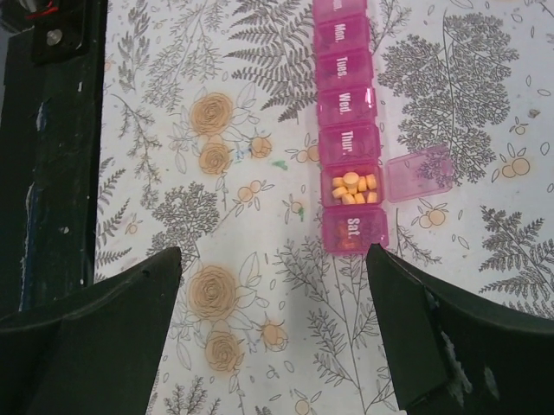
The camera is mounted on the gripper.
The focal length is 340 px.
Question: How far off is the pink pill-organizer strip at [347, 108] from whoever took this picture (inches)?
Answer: 9.0 inches.

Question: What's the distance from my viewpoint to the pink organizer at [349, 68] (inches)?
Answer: 9.2 inches.

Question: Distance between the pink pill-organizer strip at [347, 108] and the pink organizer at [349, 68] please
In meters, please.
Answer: 0.031 meters.

